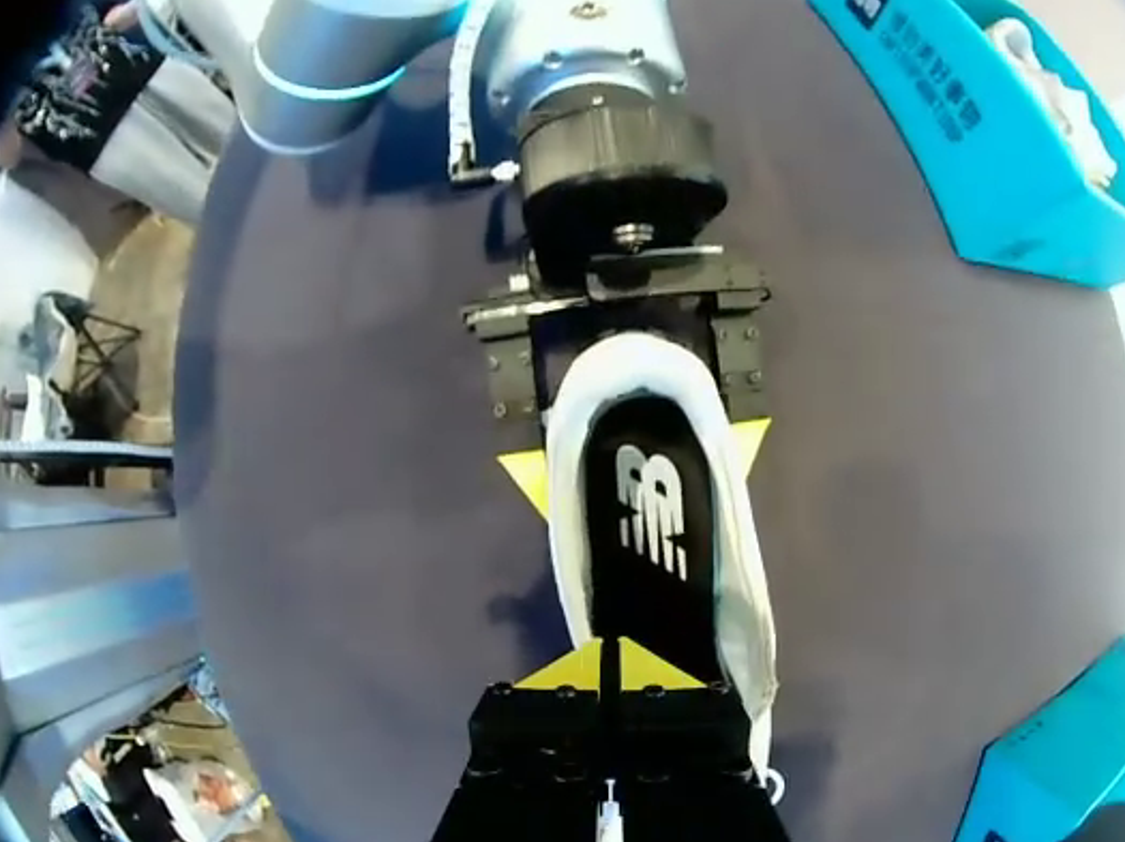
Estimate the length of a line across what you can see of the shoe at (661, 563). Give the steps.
Physical span: about 7.2 cm
Endpoints: (558, 586), (757, 543)
Span in the image = sqrt((757 - 558)^2 + (586 - 543)^2) = 204 px
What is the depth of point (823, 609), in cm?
23.8
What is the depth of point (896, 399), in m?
0.239
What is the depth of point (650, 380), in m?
0.125
